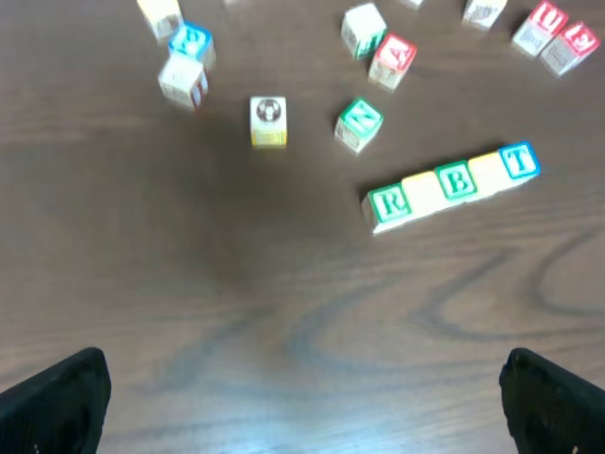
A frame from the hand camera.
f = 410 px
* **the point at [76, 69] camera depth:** 37.4 centimetres
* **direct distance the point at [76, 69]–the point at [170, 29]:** 9.4 centimetres
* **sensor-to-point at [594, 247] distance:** 36.4 centimetres
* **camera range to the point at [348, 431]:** 31.4 centimetres
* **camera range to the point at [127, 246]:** 33.8 centimetres
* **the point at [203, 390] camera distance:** 31.4 centimetres
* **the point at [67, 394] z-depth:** 8.3 centimetres
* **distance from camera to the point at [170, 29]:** 38.0 centimetres
